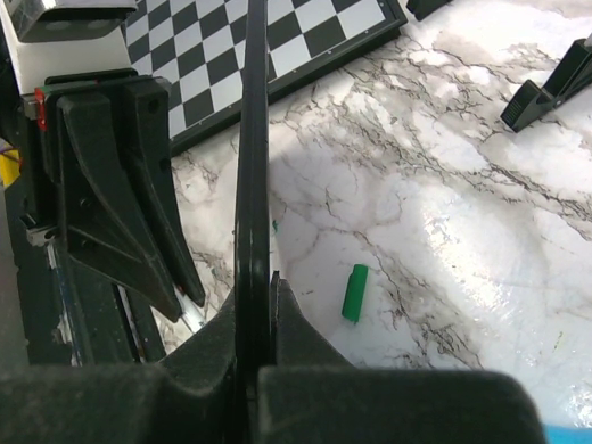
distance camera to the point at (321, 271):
13.8 inches.
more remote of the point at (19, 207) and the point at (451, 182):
The point at (19, 207).
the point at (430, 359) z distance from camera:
11.5 inches.
